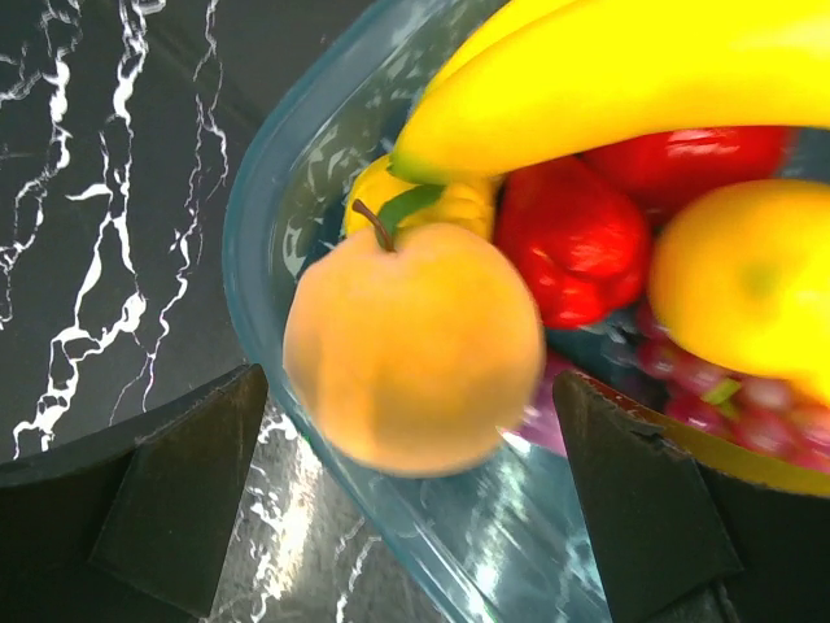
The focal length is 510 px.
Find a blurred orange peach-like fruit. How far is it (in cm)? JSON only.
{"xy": [413, 343], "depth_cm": 13.1}
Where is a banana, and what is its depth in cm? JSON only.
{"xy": [610, 72], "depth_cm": 11.8}
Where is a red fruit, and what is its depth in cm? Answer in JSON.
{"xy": [571, 239], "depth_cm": 17.4}
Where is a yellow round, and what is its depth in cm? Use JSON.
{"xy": [746, 278], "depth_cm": 14.1}
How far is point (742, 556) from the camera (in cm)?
6.5
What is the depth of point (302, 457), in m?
0.255
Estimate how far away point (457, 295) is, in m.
0.132
